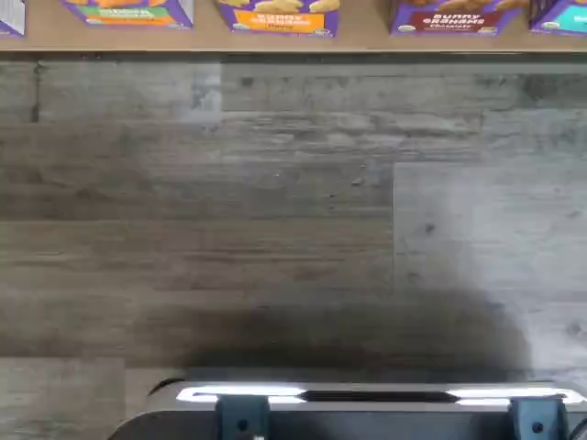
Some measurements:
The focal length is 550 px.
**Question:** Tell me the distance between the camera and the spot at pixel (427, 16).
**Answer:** Approx. 65.1 centimeters

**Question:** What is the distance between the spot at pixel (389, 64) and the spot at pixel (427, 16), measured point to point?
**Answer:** Approx. 14.2 centimeters

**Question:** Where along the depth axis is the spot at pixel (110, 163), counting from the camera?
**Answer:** Approx. 80.1 centimeters

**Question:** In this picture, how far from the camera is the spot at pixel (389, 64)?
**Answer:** Approx. 79.0 centimeters

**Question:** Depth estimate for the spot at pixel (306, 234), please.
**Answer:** Approx. 79.4 centimeters

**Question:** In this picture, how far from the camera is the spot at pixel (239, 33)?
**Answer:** Approx. 72.2 centimeters

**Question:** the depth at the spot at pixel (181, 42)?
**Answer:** Approx. 72.6 centimeters

